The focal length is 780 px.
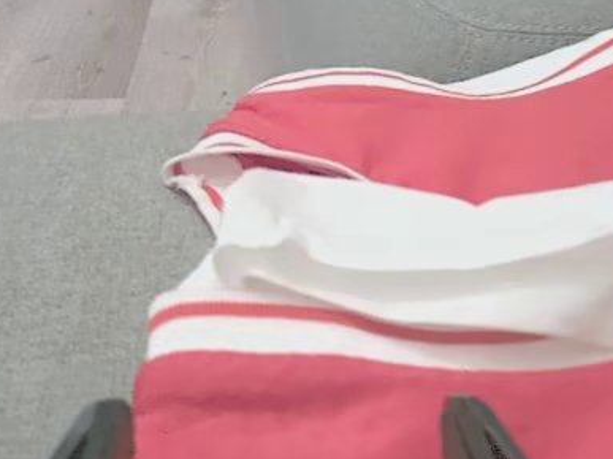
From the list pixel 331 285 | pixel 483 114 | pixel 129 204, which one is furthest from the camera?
pixel 483 114

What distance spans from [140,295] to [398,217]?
6.5 cm

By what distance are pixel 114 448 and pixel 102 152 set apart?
180mm

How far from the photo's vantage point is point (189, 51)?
49.72 inches

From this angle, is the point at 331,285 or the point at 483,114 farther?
the point at 483,114

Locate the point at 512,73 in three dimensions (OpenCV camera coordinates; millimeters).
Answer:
(75, -56, 297)

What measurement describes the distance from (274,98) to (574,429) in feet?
0.559

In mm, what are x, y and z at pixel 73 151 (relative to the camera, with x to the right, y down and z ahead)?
(-77, -26, 261)

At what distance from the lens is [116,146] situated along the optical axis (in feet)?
0.858

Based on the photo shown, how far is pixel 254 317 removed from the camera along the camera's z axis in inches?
5.57

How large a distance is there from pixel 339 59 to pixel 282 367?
495 millimetres

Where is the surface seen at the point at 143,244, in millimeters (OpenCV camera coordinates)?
(-43, 4, 203)

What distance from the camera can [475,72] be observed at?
1.509 ft

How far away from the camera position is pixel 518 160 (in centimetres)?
23.5

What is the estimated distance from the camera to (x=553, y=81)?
0.286 meters

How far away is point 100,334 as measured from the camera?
0.171m

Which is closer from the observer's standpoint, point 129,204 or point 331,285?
point 331,285

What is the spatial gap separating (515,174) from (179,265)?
0.326 feet

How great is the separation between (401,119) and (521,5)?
0.807 ft

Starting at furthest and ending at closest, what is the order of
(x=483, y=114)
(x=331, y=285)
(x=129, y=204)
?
(x=483, y=114) > (x=129, y=204) > (x=331, y=285)

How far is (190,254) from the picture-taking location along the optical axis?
0.198 metres

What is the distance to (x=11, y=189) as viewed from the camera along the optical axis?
23.7 cm
